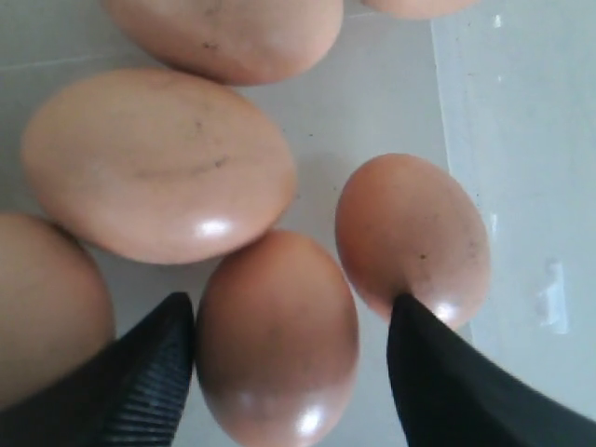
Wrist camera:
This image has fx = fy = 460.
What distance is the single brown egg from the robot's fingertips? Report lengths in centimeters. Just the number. 1.6
